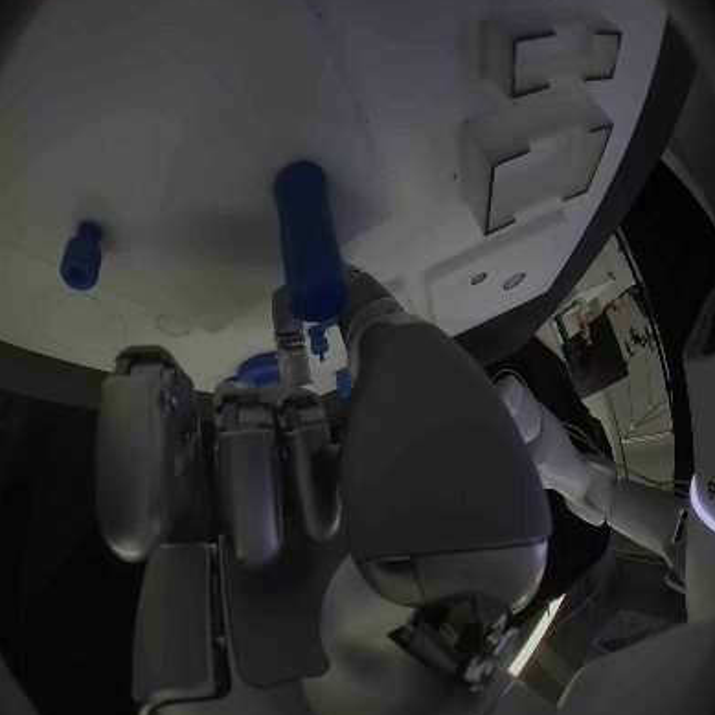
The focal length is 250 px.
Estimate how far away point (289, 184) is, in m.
0.065
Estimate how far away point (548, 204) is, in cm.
12.2
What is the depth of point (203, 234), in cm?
7.6
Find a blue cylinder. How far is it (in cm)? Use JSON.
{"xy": [313, 261], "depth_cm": 5.8}
